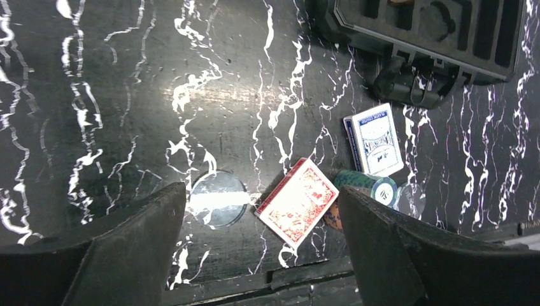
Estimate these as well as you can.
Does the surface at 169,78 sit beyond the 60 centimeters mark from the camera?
no
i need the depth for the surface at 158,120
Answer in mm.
278 millimeters from the camera.
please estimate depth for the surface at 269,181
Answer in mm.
Approximately 329 millimeters.
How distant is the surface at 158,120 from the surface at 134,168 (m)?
~0.053 meters
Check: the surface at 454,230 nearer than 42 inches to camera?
yes
